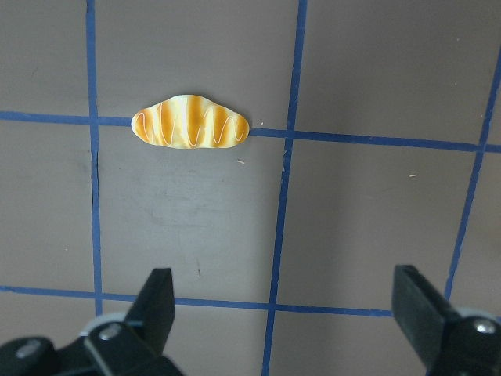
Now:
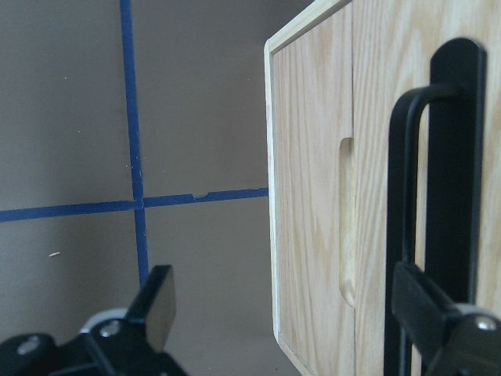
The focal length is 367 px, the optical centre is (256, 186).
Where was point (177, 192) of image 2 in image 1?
out of view
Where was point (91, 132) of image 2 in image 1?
[463, 86]
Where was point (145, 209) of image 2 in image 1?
[485, 153]
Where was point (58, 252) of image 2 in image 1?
[416, 174]
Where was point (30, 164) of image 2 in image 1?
[415, 105]
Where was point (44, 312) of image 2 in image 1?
[393, 216]
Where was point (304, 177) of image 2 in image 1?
out of view
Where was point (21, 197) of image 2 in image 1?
[402, 129]
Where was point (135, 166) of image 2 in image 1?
[487, 117]
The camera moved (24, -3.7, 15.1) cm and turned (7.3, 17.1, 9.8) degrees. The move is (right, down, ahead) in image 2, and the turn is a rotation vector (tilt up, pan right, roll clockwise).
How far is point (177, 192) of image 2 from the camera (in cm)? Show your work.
Match in image 1: out of view, so can't triangulate
Depth by eye ≈ 37.2 cm
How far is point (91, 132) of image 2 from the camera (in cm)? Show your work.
Match in image 1: (463, 86)
Lens distortion: small
With the camera's turn undone = (463, 86) rotated by (-7.3, -17.1, -9.8) degrees = (320, 122)
Parallax in x = 320 - 91 = 229 px
Pixels from centre = 320 - 256 = 64 px
Depth = (focal length × move right - pixels from centre × move ahead) / parallax = (367 × 24 - 64 × 15.1) / 229 = (8808 - 966.4) / 229 = 7841.6 / 229 = 34.2 cm
